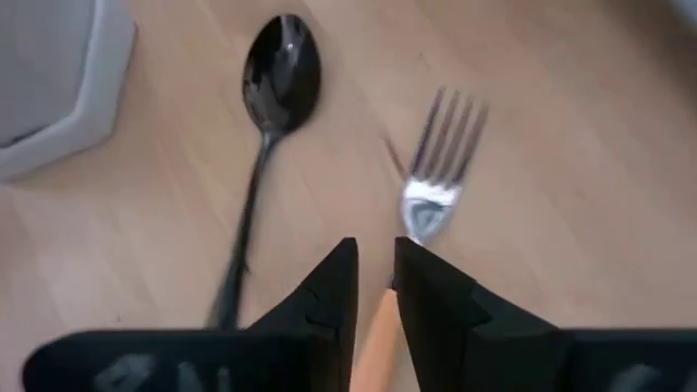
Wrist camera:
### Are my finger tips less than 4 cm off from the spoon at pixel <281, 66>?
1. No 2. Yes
1

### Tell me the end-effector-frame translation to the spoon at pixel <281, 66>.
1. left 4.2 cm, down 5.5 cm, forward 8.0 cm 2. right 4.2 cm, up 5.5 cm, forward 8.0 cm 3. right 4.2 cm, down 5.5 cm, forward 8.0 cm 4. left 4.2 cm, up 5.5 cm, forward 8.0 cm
4

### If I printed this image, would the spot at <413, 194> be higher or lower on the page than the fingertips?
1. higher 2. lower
1

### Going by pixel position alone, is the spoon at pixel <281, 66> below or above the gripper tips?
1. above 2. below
1

